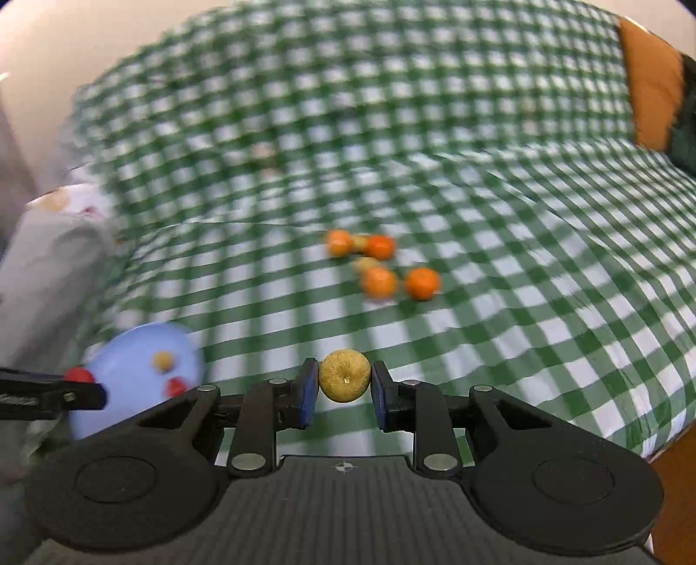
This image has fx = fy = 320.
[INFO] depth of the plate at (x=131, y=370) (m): 0.348
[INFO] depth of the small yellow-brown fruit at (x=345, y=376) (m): 0.133
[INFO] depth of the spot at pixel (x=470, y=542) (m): 0.035
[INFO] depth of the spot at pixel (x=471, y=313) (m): 0.338
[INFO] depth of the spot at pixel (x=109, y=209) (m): 0.543
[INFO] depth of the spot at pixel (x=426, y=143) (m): 0.637
